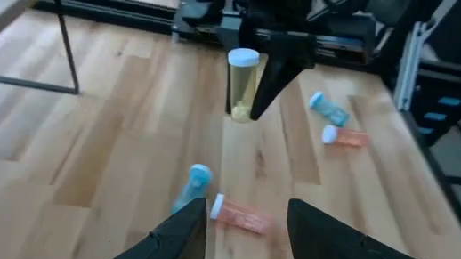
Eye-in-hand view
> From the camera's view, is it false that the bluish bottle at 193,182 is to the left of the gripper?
no
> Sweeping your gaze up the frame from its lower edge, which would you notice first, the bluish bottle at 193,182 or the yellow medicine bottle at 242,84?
the bluish bottle
